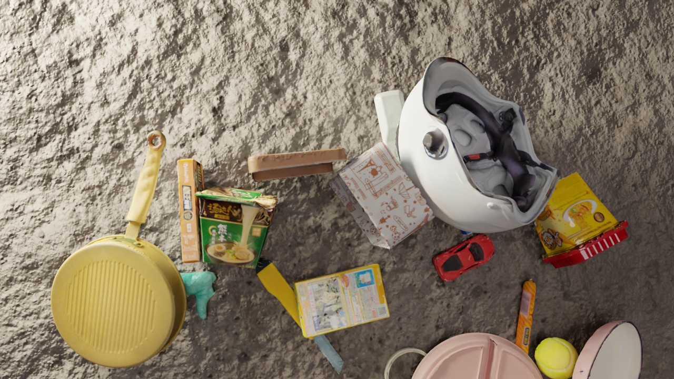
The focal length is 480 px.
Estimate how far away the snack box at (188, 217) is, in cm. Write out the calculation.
Opposite edges: (189, 158), (194, 262)
Actual span across the line of sight ≈ 15.9 cm
Apparent span = √((194 - 189)² + (262 - 158)²) = 104 px
Depth = focal length × actual span / apparent span = 480 × 15.9 / 104 = 73.4 cm
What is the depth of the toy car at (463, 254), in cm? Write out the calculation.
Opposite edges: (436, 271), (492, 242)
Actual span across the line of sight ≈ 10.3 cm
Apparent span = √((492 - 436)² + (271 - 242)²) = 63 px
Depth = focal length × actual span / apparent span = 480 × 10.3 / 63 = 78.5 cm
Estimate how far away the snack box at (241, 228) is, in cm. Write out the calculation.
Opposite edges: (196, 196), (276, 196)
Actual span across the line of sight ≈ 12.1 cm
Apparent span = 276 - 196 = 80 px
Depth = focal length × actual span / apparent span = 480 × 12.1 / 80 = 72.6 cm
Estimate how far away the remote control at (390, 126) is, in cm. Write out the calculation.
Opposite edges: (388, 91), (398, 162)
Actual span across the line of sight ≈ 11.9 cm
Apparent span = √((398 - 388)² + (162 - 91)²) = 72 px
Depth = focal length × actual span / apparent span = 480 × 11.9 / 72 = 79.3 cm
